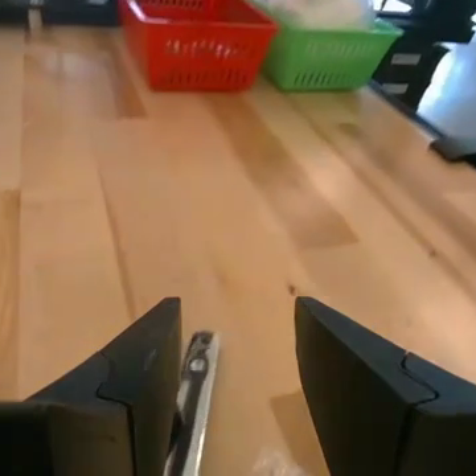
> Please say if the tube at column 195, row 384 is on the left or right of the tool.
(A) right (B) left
(B) left
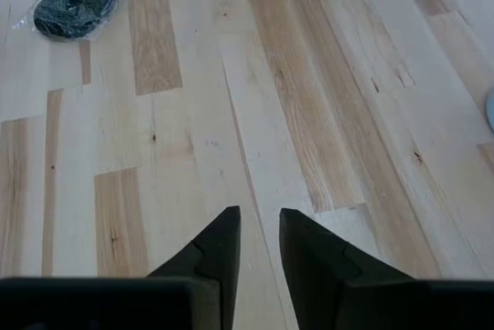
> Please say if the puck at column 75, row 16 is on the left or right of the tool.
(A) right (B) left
(B) left
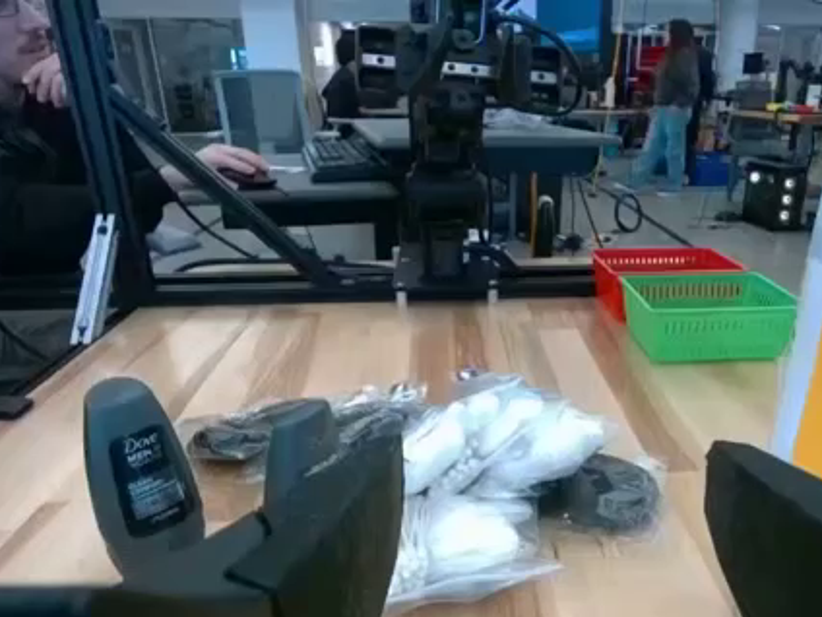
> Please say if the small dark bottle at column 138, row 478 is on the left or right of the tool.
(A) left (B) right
(A) left
